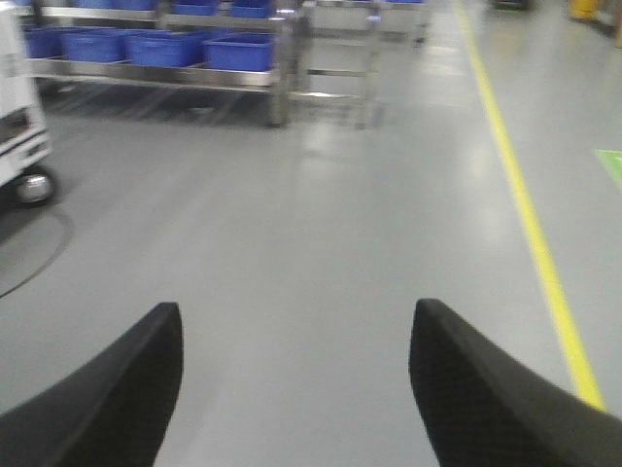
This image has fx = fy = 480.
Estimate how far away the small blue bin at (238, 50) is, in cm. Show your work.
Physical span: about 37.9 cm
Edge pixels: (204, 49), (271, 52)
Apparent span = sqrt((271 - 204)^2 + (52 - 49)^2) = 67 px
Distance = focal length * physical span / apparent span = 480 * 37.9 / 67 = 271.5 cm
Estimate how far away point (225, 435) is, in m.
1.197
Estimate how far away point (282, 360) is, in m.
1.402
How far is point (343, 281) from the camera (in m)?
1.711
